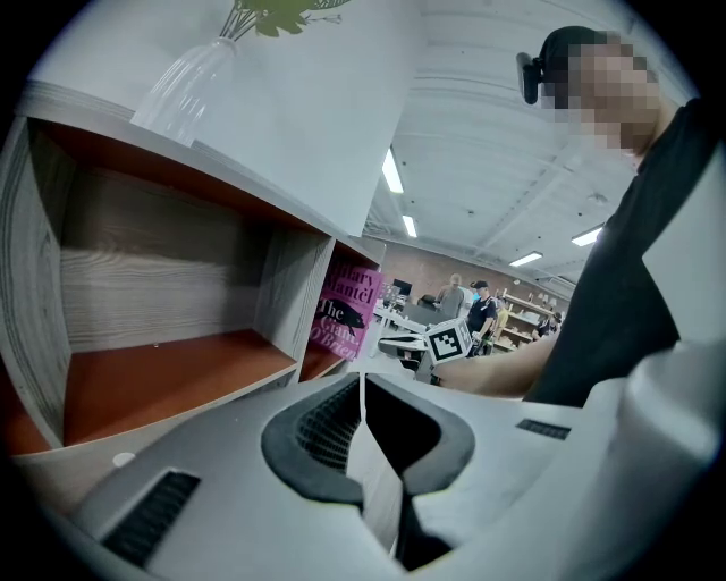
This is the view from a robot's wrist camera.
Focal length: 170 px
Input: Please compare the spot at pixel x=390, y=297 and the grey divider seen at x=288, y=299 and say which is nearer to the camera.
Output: grey divider seen at x=288, y=299
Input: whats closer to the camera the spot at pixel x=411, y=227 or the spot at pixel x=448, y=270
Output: spot at pixel x=411, y=227
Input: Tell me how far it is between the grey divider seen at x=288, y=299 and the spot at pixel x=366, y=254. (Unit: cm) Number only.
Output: 18
